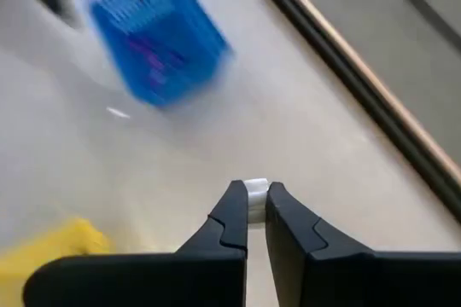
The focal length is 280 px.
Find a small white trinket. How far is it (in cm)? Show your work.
Pixel: (256, 195)
Endpoints: (255, 179), (261, 222)
Apparent span = sqrt((261 - 255)^2 + (222 - 179)^2) = 43 px
Actual span ≈ 1.7 cm
Depth = focal length * actual span / apparent span = 280 * 1.7 / 43 = 11.1 cm
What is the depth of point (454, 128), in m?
1.20
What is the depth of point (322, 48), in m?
0.34
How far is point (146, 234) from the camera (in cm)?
29.7
